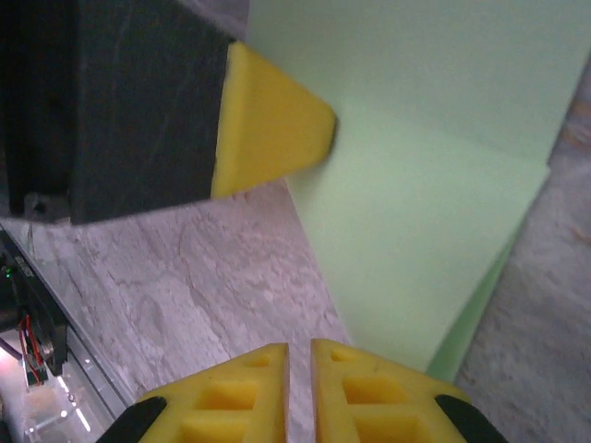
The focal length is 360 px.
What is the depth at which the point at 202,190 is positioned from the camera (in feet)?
0.275

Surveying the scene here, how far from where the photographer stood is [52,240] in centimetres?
30.6

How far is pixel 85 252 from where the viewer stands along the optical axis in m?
0.259

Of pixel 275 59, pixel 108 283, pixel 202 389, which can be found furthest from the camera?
pixel 108 283

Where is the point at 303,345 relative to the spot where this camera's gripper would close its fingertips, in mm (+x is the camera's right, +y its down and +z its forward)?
(1, 9, 36)

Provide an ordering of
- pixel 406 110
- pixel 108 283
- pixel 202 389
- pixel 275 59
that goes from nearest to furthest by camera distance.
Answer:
pixel 202 389 < pixel 406 110 < pixel 275 59 < pixel 108 283

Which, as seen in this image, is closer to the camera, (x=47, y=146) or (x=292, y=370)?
(x=47, y=146)

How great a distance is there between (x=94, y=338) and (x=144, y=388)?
77mm

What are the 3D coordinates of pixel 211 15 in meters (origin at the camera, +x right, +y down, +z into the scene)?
(-0.032, -0.077, 0.134)

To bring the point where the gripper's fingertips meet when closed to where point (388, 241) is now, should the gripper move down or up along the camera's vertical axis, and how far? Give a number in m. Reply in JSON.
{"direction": "up", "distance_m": 0.030}

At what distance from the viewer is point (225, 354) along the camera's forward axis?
162 millimetres

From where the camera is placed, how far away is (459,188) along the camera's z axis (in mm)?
87

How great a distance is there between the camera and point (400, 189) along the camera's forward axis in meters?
0.097

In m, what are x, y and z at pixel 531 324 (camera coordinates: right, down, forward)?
(0.053, 0.023, 0.081)

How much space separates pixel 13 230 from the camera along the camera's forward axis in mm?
394

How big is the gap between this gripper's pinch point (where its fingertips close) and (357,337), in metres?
0.027

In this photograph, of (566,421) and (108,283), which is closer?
(566,421)

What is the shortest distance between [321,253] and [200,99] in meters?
0.061

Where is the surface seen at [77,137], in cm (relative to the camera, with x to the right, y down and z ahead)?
(-4.7, -1.8, 7.7)

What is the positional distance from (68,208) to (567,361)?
0.121 m

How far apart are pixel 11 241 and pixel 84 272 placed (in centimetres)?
21.5

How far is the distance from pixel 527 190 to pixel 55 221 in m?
0.111

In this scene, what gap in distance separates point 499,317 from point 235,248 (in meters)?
0.096

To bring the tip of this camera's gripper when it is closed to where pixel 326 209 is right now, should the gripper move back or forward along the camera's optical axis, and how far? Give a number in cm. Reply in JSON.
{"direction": "forward", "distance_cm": 2.0}

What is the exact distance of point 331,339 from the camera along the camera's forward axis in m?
0.120

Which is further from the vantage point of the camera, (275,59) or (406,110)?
(275,59)

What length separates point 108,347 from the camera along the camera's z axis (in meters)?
0.258
